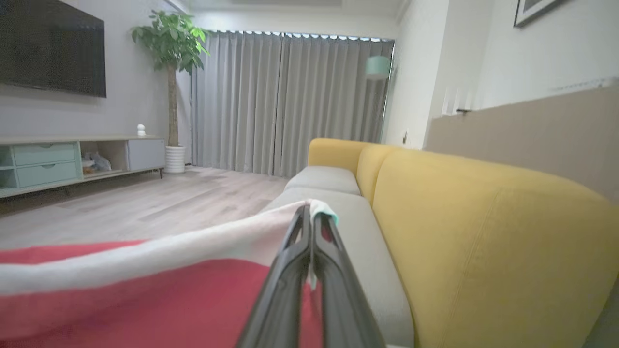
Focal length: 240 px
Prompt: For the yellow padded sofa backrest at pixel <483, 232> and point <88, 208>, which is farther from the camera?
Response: point <88, 208>

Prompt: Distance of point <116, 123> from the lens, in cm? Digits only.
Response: 250

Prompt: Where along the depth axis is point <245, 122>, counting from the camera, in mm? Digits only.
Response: 3640

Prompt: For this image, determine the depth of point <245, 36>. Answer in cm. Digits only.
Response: 340

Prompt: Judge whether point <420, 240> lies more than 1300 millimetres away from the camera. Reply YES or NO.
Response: NO

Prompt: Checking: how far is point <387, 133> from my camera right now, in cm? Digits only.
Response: 292

